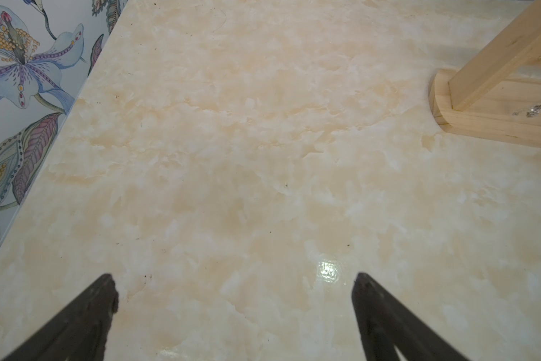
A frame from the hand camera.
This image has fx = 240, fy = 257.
what's the forward distance to the jewelry display stand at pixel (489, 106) from the fingertips along the tool axis
Answer: around 21.7 centimeters
to point at the jewelry display stand how must the gripper move in left right and up down
Answer: right 30.3 centimeters and up 0.2 centimeters
